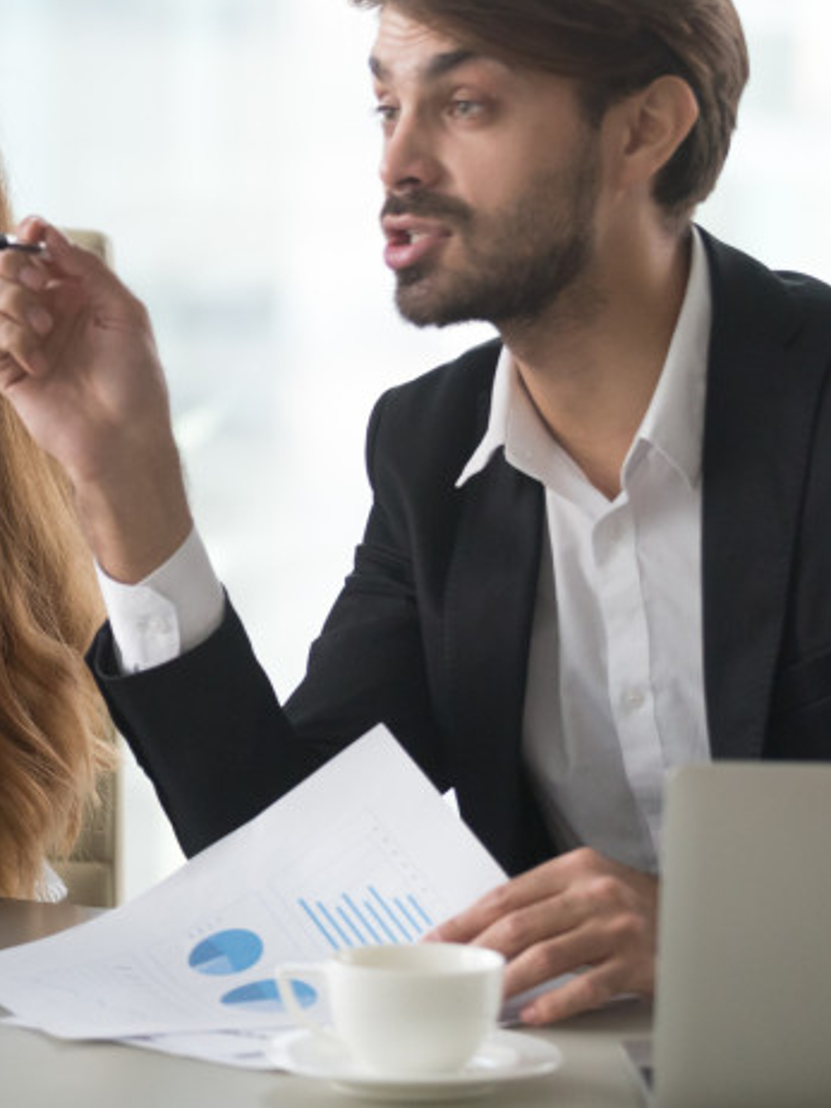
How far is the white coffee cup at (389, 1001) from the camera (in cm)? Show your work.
Edges: (279, 984), (504, 968)
True size ≈ 11.7 cm
Apparent size = sqrt((504 - 279)^2 + (984 - 968)^2) = 226 px
Focal length ≈ 5100 px
Depth = focal length * true size / apparent size = 5100 * 11.7 / 226 = 264.0 cm
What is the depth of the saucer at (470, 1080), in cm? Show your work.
Edges: (274, 1064), (561, 1064)
True size ≈ 15.1 cm
Apparent size = 561 - 274 = 287 px
Depth = focal length * true size / apparent size = 5100 * 15.1 / 287 = 268.3 cm
